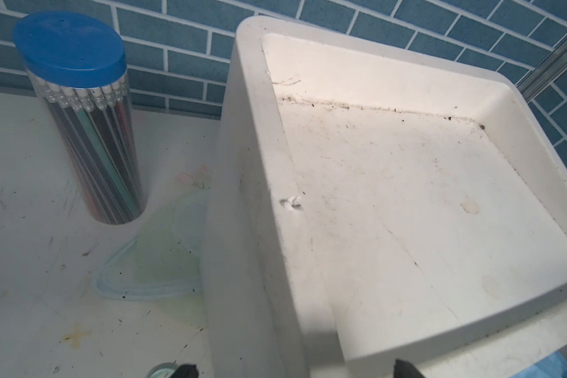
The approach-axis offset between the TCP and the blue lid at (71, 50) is 6.6 in.
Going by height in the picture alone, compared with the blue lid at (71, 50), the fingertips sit lower.
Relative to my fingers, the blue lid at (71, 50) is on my left.
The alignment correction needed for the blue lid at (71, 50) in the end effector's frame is 6.4 in to the left and 3.7 in up.
